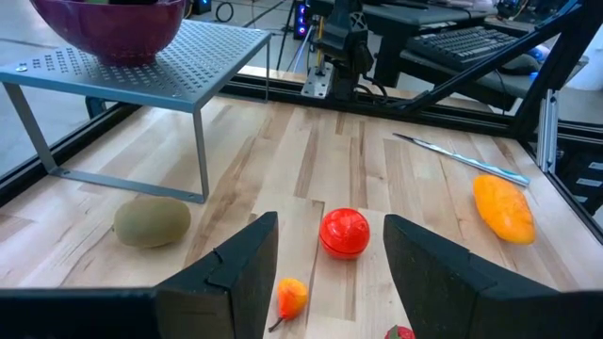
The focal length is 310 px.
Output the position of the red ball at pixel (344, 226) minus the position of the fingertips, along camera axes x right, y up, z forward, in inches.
(1.2, -1.5, 8.2)
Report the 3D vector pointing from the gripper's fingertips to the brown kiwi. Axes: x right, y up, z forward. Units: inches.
(-6.2, -1.1, 7.3)
